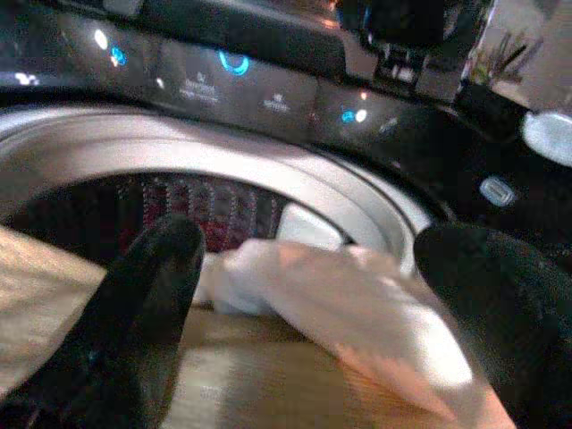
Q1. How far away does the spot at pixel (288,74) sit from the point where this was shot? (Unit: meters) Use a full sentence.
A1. The z-distance from the camera to the spot at pixel (288,74) is 0.405 meters.

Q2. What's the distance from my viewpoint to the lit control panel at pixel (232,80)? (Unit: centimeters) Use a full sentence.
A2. Along the camera's viewing axis, the lit control panel at pixel (232,80) is 41.0 centimeters out.

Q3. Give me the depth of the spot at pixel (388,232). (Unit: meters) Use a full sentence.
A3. The range from the camera to the spot at pixel (388,232) is 0.423 meters.

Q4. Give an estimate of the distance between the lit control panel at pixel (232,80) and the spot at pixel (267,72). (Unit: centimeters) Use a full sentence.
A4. As the crow flies, the lit control panel at pixel (232,80) to the spot at pixel (267,72) is 4.1 centimeters.

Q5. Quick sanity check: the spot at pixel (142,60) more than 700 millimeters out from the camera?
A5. no

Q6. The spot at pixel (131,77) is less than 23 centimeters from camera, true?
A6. no

